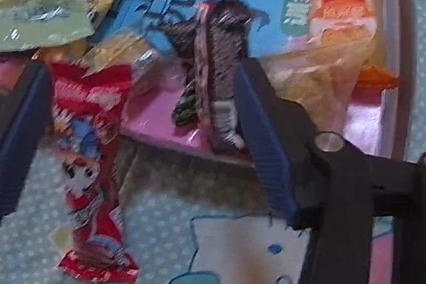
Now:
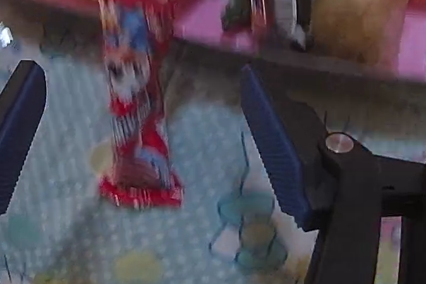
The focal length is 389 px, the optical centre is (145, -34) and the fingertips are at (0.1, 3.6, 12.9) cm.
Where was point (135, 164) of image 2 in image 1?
[90, 248]
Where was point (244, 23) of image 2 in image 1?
[195, 120]
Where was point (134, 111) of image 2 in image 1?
[87, 203]
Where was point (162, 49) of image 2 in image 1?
[112, 149]
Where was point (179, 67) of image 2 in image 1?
[137, 157]
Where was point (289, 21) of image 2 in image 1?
[228, 127]
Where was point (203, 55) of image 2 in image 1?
[157, 151]
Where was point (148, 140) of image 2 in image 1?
[101, 228]
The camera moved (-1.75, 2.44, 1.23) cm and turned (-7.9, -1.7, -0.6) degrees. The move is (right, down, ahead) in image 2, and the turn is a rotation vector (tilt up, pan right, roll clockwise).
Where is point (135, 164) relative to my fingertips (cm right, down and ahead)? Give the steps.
Match in image 1: (90, 248)
Lens distortion: too large to triangulate
Estimated depth: about 14.7 cm
Right of the camera: about -0.4 cm
Down from the camera: about 8.2 cm
Offset = (right, down, depth) - fingertips = (-0.4, 8.2, 14.7) - (0.1, 3.6, 12.9) = (-0.5, 4.6, 1.8) cm
Between the fingers? no
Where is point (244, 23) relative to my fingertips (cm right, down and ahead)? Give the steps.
Match in image 1: (195, 120)
Lens distortion: large, but it mostly cancels out here
Without the rotation = (195, 120) rotated by (7.9, 1.7, 0.6) degrees = (203, 62)
Disparity in x = 203 - 244 = -41 px
Pixels from centre = 203 - 145 = 58 px
Depth = (focal length * move right - pixels from centre * move ahead) / disparity = (389 * (-1.75) - 58 * 1.23) / (-41) = (-680.75 - 71.34) / (-41) = -752.09 / (-41) = 18.3 cm
Right of the camera: about 4.8 cm
Down from the camera: about 2.8 cm
Offset = (right, down, depth) - fingertips = (4.8, 2.8, 18.3) - (0.1, 3.6, 12.9) = (4.7, -0.8, 5.4) cm
Between the fingers? no
